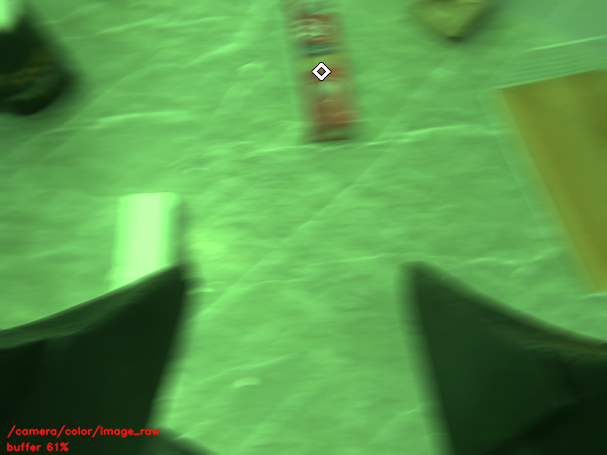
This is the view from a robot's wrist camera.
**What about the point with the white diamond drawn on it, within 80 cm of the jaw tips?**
Yes.

